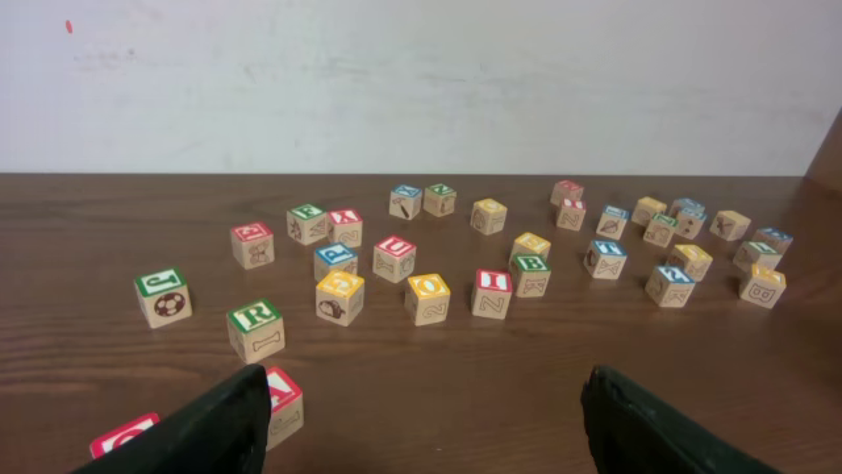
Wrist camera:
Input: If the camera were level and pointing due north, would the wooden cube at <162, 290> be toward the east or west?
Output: west
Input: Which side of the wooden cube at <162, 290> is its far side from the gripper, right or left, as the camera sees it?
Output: left
